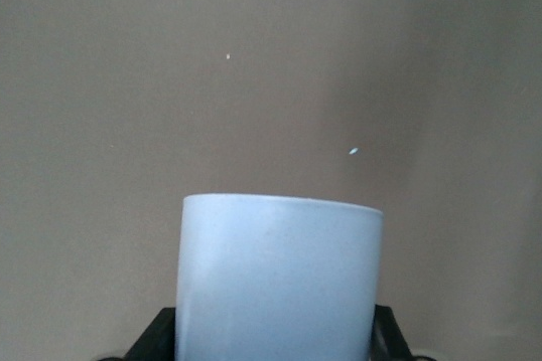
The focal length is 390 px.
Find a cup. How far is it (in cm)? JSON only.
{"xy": [276, 281], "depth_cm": 10.9}
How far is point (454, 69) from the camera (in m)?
0.395
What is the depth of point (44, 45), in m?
0.364
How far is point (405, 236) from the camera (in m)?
0.409
